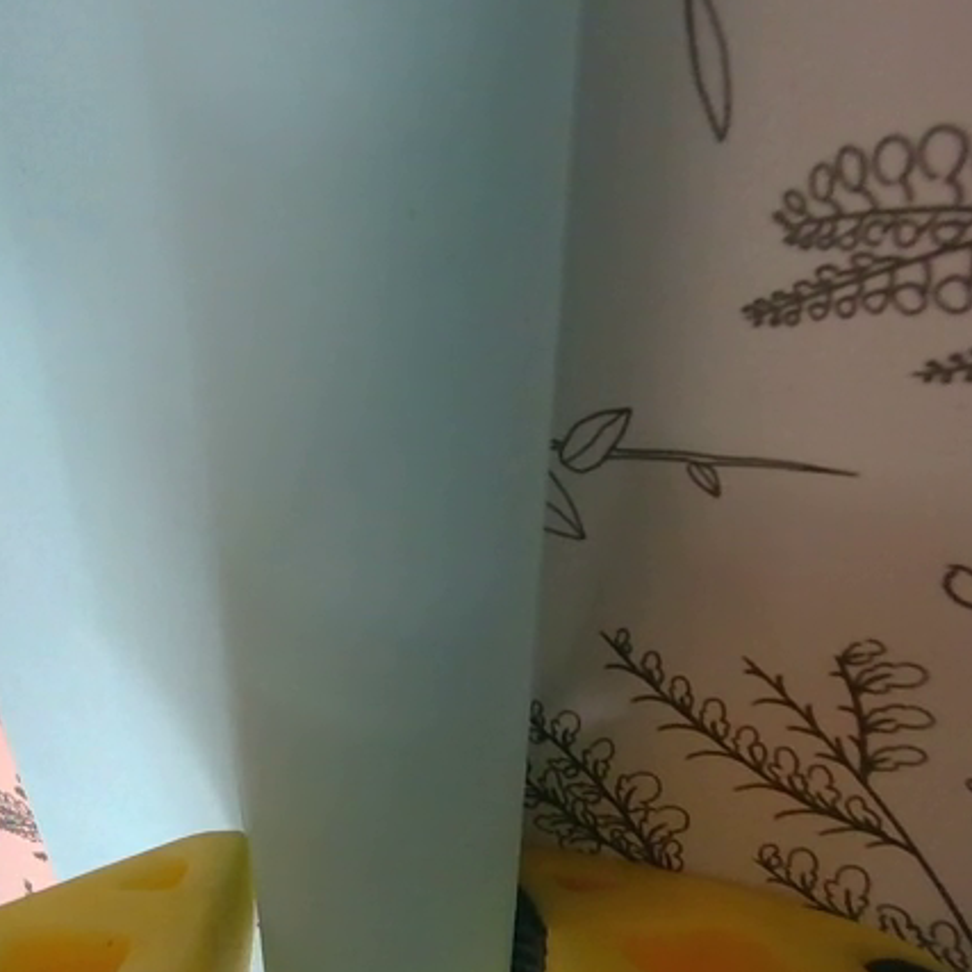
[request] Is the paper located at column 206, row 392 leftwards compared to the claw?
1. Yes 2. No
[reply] 1. Yes
